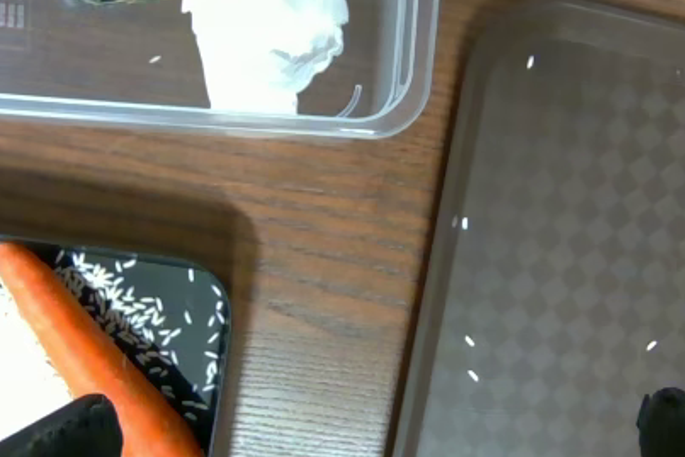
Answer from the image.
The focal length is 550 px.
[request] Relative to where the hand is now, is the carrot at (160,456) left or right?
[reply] left
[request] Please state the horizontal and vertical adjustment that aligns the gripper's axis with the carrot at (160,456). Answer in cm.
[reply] left by 10, then down by 13
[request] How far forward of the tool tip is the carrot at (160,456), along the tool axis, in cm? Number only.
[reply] 10
